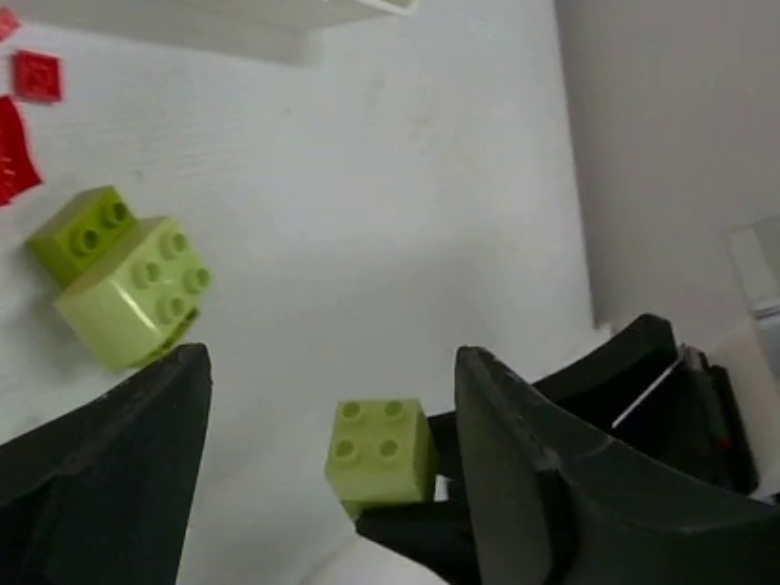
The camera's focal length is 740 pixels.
Suppose the lime green lego at pixel <84, 231> were carried across to the other side of the gripper. Would the gripper then be to the left of it, as the camera sees it?
[A] no [B] yes
Answer:
[B]
Is nudging the lime yellow-green studded plastic brick at pixel <133, 305> to the left in the camera frame the way to close the gap between it and the gripper?
[A] no [B] yes
Answer:
[A]
